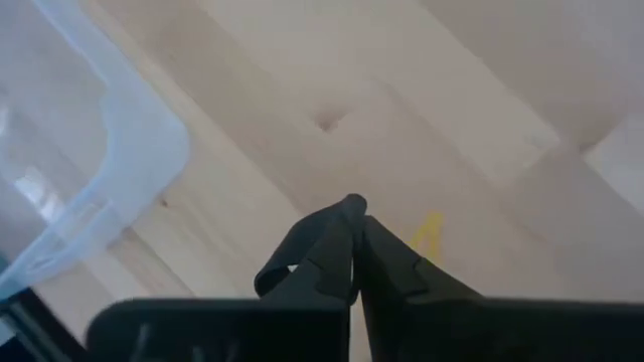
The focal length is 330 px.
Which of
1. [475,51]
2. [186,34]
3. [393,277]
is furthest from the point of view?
[186,34]

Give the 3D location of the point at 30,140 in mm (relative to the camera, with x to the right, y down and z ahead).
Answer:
(-208, -29, 230)

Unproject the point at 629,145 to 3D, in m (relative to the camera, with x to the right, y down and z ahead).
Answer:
(0.173, -0.020, 0.183)

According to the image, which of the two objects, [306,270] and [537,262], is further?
[537,262]

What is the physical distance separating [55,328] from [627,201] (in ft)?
1.260

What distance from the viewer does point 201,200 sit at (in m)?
0.216

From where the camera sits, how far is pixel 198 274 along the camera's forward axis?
22.0 centimetres

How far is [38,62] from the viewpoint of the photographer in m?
0.226

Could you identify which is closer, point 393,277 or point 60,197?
point 393,277

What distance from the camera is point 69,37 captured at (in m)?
0.222

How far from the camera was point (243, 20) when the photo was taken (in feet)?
0.680

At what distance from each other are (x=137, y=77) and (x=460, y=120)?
0.210 m

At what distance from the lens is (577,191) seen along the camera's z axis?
187mm

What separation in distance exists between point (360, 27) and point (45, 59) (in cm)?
21.8

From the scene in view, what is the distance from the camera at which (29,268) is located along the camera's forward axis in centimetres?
23.6

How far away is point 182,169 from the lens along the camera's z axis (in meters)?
0.217

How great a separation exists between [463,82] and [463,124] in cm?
2.4
